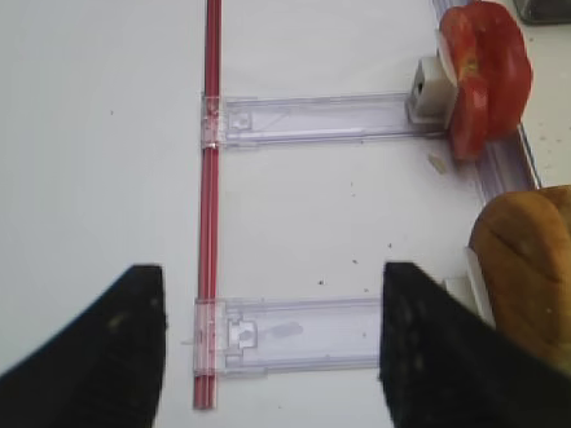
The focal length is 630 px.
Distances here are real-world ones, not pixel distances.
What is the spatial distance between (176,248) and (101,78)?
14.2cm

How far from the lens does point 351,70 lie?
0.422 metres

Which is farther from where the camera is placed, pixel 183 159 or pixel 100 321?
pixel 183 159

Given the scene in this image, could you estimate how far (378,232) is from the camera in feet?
1.198

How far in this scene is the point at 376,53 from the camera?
1.406 ft

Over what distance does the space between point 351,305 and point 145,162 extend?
0.501 feet

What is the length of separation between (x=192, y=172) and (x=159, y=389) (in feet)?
0.905

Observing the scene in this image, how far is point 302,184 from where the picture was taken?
0.380 m

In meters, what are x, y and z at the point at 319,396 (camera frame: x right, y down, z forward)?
(0.016, 0.089, 0.323)

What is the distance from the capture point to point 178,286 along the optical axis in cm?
35.0

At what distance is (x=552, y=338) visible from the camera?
0.260m

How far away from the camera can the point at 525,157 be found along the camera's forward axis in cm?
36.5

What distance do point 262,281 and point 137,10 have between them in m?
0.231

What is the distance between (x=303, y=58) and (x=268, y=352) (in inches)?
7.96

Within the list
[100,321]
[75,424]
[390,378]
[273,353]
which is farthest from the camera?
[273,353]

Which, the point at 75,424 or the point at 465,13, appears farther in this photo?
the point at 465,13

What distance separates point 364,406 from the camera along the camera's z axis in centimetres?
32.0

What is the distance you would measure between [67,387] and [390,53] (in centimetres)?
38.7

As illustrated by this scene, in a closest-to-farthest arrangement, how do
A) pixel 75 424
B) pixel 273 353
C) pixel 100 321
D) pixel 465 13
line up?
pixel 75 424
pixel 100 321
pixel 273 353
pixel 465 13

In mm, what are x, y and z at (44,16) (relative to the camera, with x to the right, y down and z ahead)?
(-176, -144, 451)

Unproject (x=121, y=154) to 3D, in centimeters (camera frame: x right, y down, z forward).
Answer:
(-10.3, -3.7, 39.2)

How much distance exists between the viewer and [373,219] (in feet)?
1.211
